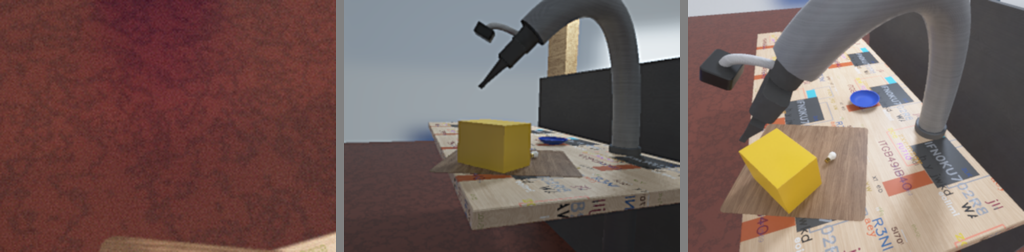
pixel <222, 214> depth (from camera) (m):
0.952
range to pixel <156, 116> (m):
1.167
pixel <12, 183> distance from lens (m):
1.045
